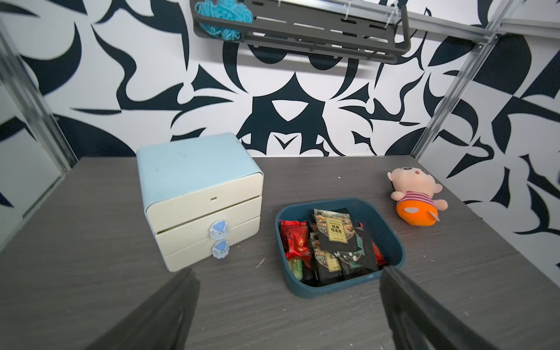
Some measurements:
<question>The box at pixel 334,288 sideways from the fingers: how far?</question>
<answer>Roughly 0.077 metres right for the box at pixel 334,288.</answer>
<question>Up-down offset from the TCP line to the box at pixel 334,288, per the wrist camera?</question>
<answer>That's 0.206 metres down, gripper frame.</answer>
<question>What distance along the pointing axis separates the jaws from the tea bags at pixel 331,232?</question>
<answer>Around 0.224 metres to go.</answer>
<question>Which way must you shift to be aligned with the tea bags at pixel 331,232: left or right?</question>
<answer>Right.</answer>
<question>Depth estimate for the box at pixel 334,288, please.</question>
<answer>It's 0.306 metres away.</answer>
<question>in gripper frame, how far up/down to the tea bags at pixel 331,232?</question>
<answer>The gripper's vertical error to the tea bags at pixel 331,232, expressed in its own frame, is 0.184 metres down.</answer>
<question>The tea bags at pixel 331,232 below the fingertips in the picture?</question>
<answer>No.</answer>
